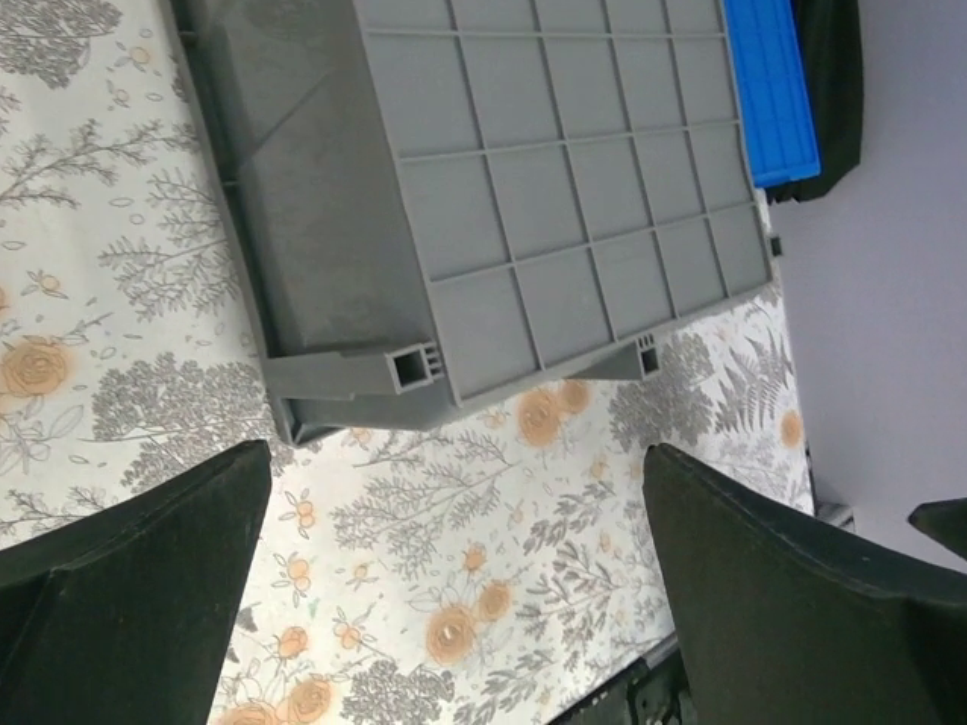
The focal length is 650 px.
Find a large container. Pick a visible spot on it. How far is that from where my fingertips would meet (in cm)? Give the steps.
Where the fingertips would meet: at (457, 450), depth ≈ 14.9 cm
Large container: at (479, 155), depth ≈ 28.5 cm
Ahead = object depth - fingertip depth = 28.5 - 14.9 = 13.6 cm
Right of the fingertips ≈ 0.8 cm
Down from the fingertips ≈ -11.2 cm
Straight-line distance = sqrt(ahead^2 + right^2 + down^2) = sqrt(13.6^2 + 0.8^2 + (-11.2)^2) = 17.6 cm
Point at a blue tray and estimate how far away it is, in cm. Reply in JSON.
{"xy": [773, 106], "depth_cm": 56.1}
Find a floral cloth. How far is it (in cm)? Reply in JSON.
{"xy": [41, 376], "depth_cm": 32.6}
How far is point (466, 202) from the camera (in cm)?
27.9
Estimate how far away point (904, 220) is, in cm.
67.2
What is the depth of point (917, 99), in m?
0.637
